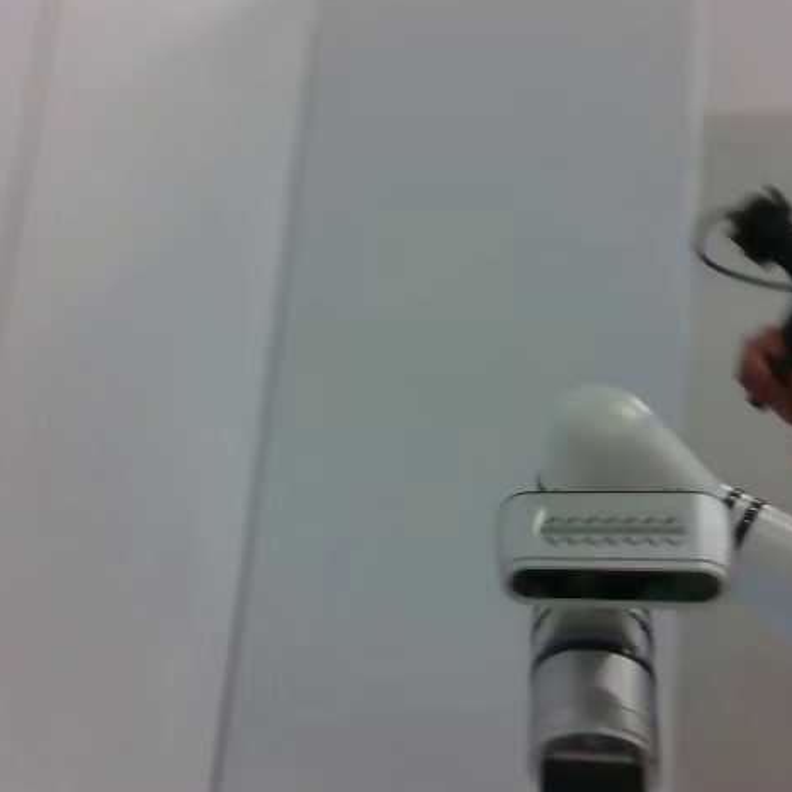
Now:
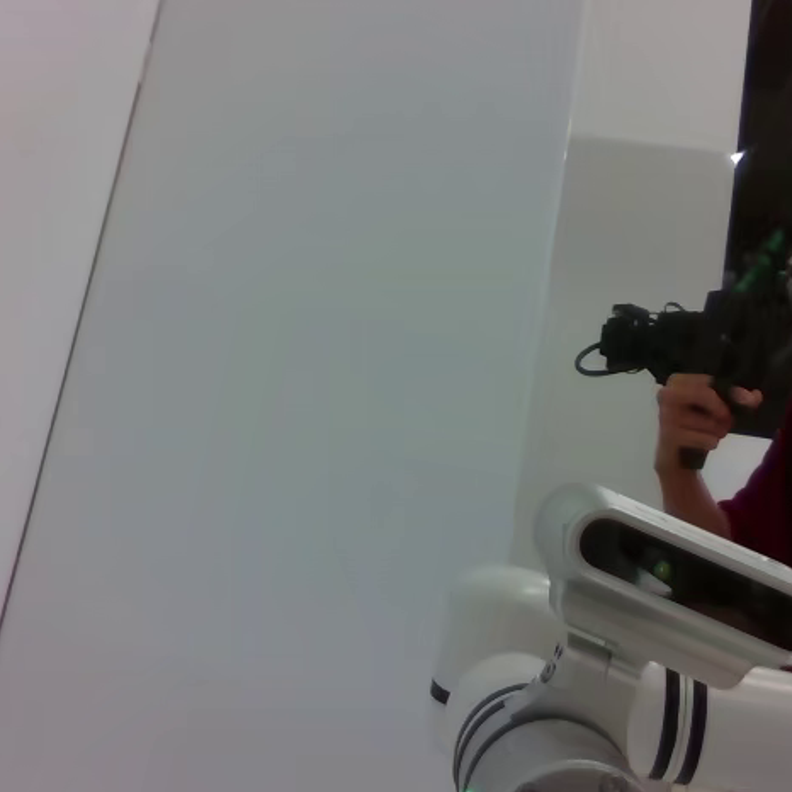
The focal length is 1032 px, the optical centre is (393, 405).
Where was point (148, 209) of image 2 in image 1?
[322, 271]
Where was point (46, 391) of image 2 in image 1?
[252, 441]
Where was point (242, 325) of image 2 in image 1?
[412, 365]
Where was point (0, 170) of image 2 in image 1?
[198, 263]
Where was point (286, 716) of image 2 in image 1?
[483, 714]
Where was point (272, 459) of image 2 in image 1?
[449, 484]
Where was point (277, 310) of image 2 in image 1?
[442, 348]
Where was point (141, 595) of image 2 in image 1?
[347, 612]
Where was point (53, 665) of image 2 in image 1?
[279, 677]
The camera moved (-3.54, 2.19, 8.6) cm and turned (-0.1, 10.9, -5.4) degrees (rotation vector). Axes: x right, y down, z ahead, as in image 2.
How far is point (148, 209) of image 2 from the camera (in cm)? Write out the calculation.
Match in image 1: (322, 271)
Lens distortion: small
Corrected for the turn = (322, 271) rotated by (0.1, -10.9, 5.4) degrees = (134, 249)
Shift in y = 249 − 209 = 40 px
Pixels from centre = 249 − 405 = -156 px
Depth = (focal length × move down − pixels from centre × move ahead) ÷ shift = (1032 × 2.19 − (-156) × 8.6) ÷ 40 = (2260.08 − (-1341.6)) ÷ 40 = 3601.68 ÷ 40 = 90.0 cm
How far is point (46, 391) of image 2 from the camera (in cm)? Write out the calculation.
Match in image 1: (252, 441)
Lens distortion: small
Corrected for the turn = (252, 441) rotated by (0.1, -10.9, 5.4) degrees = (42, 417)
Shift in y = 417 − 391 = 26 px
Pixels from centre = 417 − 405 = 12 px
Depth = (focal length × move down − pixels from centre × move ahead) ÷ shift = (1032 × 2.19 − 12 × 8.6) ÷ 26 = (2260.08 − 103.2) ÷ 26 = 2156.88 ÷ 26 = 83.0 cm
